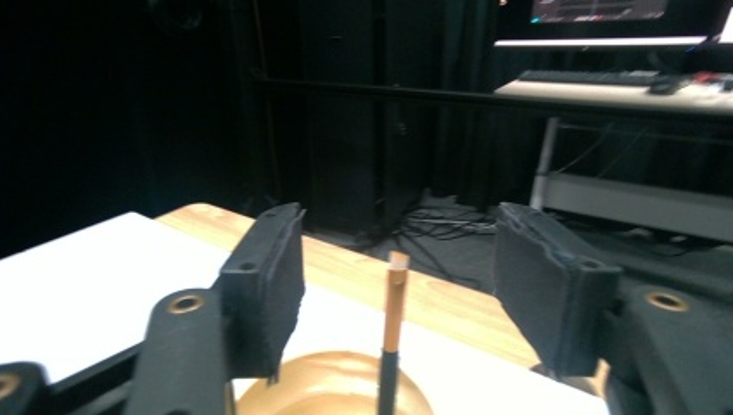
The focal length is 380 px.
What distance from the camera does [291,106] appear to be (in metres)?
1.433

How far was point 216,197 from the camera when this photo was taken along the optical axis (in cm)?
150.5

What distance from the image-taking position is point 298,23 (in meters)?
1.385

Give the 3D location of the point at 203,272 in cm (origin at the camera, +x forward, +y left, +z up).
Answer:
(39.4, 17.1, -6.9)

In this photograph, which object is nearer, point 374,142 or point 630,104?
point 630,104

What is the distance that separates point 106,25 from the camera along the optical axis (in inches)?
42.61

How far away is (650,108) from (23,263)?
107.3cm

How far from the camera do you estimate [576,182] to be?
141.9cm

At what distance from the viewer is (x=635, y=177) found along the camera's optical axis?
150.0 cm

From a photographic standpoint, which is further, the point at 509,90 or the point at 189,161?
the point at 189,161

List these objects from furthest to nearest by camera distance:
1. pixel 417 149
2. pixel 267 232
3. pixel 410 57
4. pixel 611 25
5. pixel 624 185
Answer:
pixel 417 149
pixel 410 57
pixel 624 185
pixel 611 25
pixel 267 232

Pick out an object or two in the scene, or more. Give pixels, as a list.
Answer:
- brush (395, 332)

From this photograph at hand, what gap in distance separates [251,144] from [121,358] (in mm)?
1386

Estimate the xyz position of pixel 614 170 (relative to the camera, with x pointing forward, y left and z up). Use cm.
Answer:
(152.5, -101.6, 15.1)

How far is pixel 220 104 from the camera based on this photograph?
4.602 ft

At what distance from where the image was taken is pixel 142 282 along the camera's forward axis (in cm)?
37.9

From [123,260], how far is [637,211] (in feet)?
5.171

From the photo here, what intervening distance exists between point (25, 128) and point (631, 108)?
1468 mm
